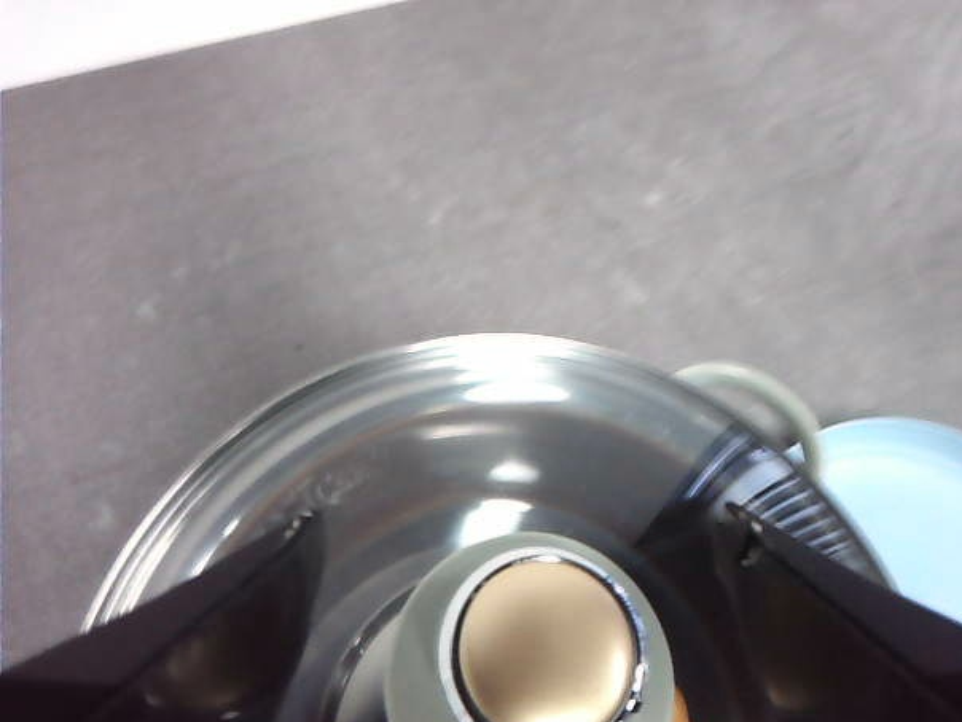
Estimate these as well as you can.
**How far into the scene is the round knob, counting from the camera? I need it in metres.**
0.159 meters

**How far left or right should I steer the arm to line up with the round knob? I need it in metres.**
right: 0.006 meters

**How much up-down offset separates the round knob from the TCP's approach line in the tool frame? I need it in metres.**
down: 0.039 meters

